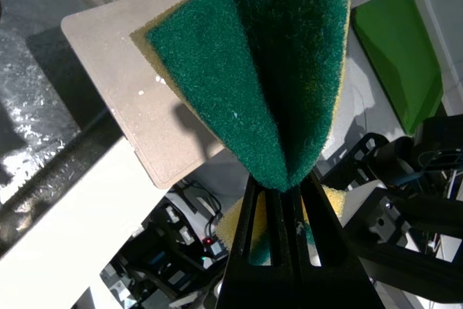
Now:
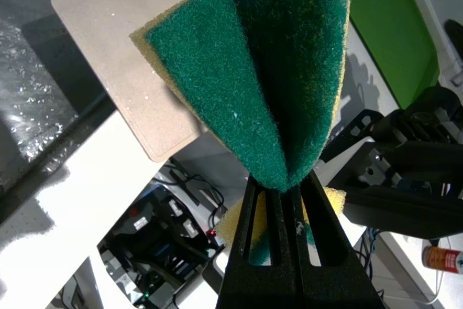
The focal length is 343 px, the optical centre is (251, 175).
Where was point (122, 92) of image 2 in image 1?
[129, 118]
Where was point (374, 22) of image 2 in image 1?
[381, 42]
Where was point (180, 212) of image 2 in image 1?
[177, 219]
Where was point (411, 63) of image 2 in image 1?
[416, 84]
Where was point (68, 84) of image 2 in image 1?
[72, 98]
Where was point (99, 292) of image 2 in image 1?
[93, 299]
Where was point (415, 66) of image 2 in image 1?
[419, 87]
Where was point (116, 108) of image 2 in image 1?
[122, 133]
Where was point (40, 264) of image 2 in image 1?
[41, 295]
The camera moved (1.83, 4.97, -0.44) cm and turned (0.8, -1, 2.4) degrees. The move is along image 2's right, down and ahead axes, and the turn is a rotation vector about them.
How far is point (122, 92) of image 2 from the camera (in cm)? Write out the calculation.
In image 1: (129, 118)
Lens distortion: small
With the camera's turn undone = (129, 118) rotated by (-0.8, 1, -2.4) degrees = (134, 128)
Parallax in y = 128 − 92 = 36 px
Pixels from centre = 128 − 175 = -47 px
Depth = (focal length × move down − pixels from centre × move ahead) ÷ parallax = (343 × 4.97 − (-47) × (-0.44)) ÷ 36 = (1704.71 − 20.68) ÷ 36 = 1684.03 ÷ 36 = 46.8 cm
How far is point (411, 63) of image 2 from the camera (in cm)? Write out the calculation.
In image 1: (416, 84)
Lens distortion: small
With the camera's turn undone = (416, 84) rotated by (-0.8, 1, -2.4) degrees = (419, 81)
Parallax in y = 81 − 63 = 18 px
Pixels from centre = 81 − 175 = -94 px
Depth = (focal length × move down − pixels from centre × move ahead) ÷ parallax = (343 × 4.97 − (-94) × (-0.44)) ÷ 18 = (1704.71 − 41.36) ÷ 18 = 1663.35 ÷ 18 = 92.4 cm
